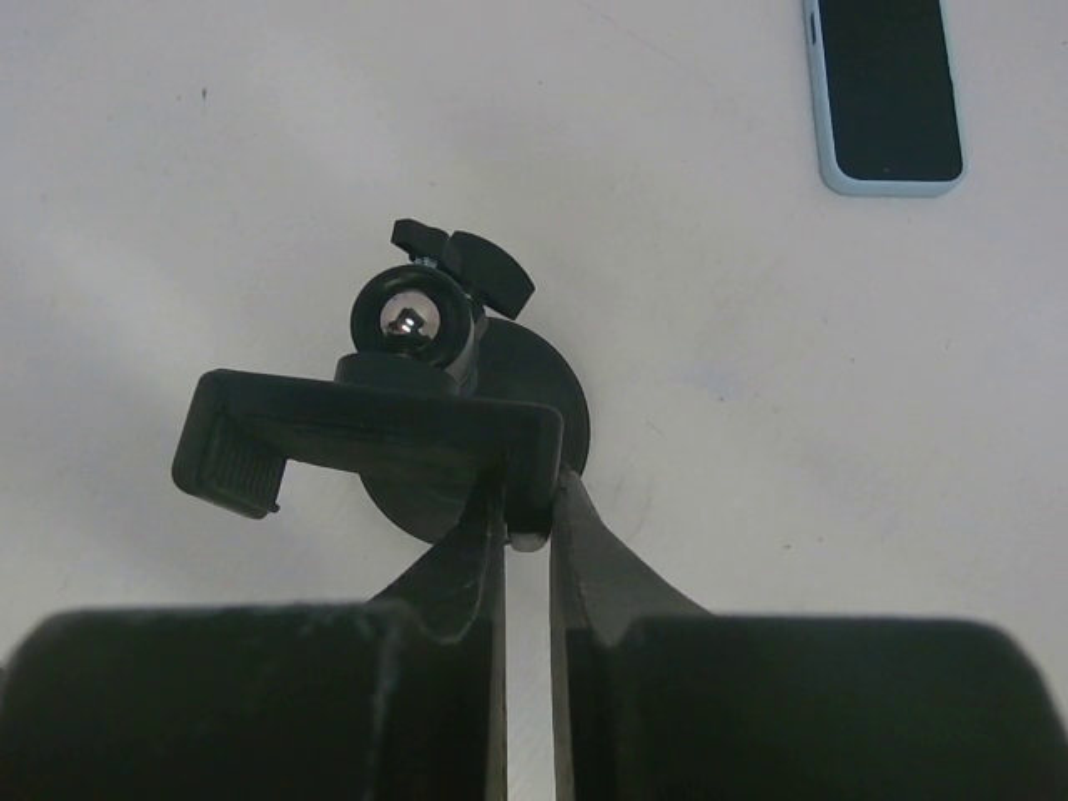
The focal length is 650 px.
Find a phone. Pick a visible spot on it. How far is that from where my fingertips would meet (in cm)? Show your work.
Where the fingertips would meet: pixel (530, 486), depth ≈ 14.9 cm
Phone: pixel (888, 125), depth ≈ 34.2 cm
Forward = object depth − fingertip depth = 34.2 − 14.9 = 19.3 cm
Right of the fingertips ≈ 18.8 cm
Down from the fingertips ≈ -16.8 cm
Straight-line distance = √(forward² + right² + down²) = √(19.3² + 18.8² + (-16.8)²) = 31.8 cm
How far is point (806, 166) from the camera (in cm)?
34.8
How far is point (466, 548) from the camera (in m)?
0.099
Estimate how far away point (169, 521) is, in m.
0.304
